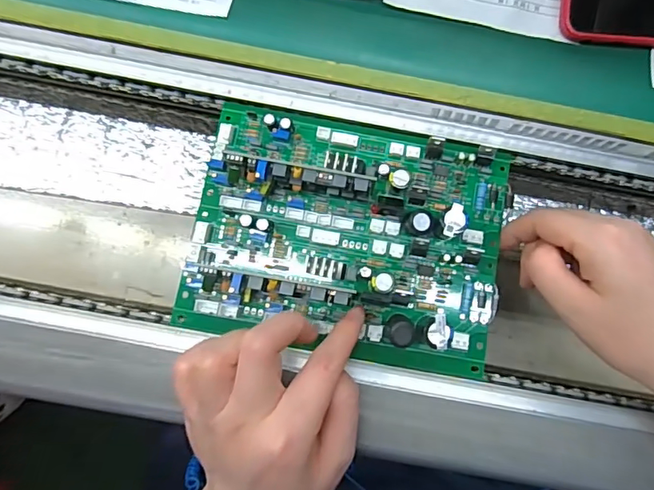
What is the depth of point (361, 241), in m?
0.260
